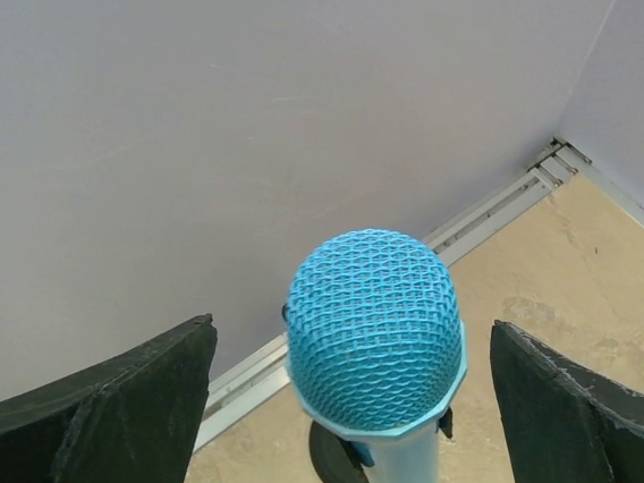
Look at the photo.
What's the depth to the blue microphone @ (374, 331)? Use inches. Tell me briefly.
4.2in.
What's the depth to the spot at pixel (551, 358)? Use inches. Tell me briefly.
4.1in.
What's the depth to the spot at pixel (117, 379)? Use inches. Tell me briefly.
3.9in.
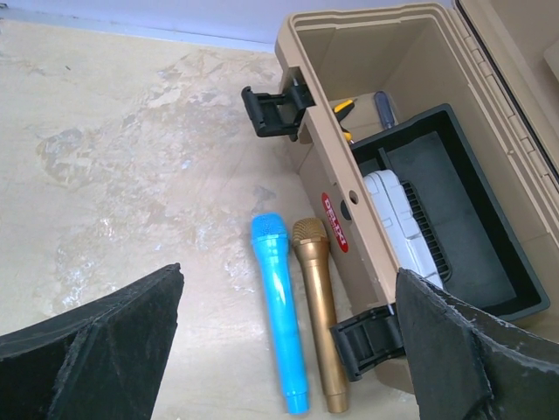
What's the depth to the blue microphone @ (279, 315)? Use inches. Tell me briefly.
17.5in.
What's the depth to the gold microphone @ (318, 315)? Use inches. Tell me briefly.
18.0in.
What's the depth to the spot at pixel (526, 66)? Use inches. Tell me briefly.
16.9in.
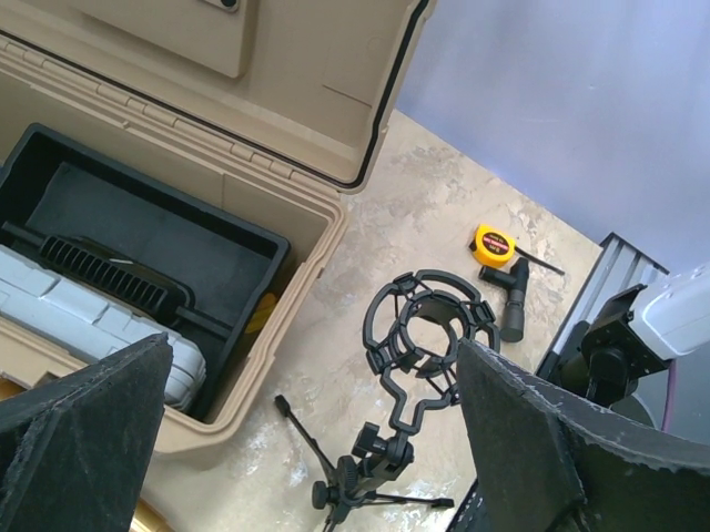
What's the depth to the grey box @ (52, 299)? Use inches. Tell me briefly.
13.0in.
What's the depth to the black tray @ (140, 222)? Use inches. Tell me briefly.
18.9in.
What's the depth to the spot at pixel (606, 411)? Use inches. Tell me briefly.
3.6in.
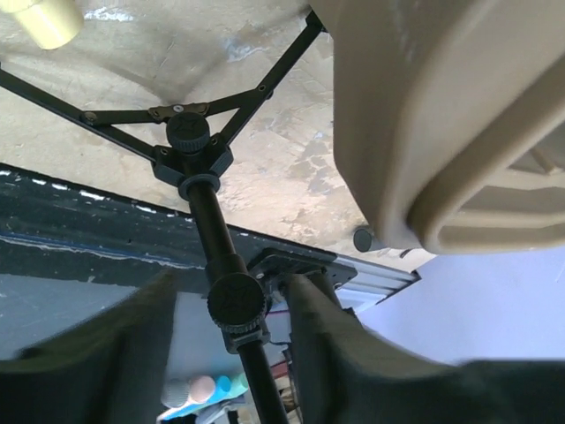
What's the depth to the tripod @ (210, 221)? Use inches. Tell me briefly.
6.9in.
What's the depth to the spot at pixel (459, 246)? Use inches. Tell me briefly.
3.1in.
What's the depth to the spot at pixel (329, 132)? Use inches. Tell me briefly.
12.3in.
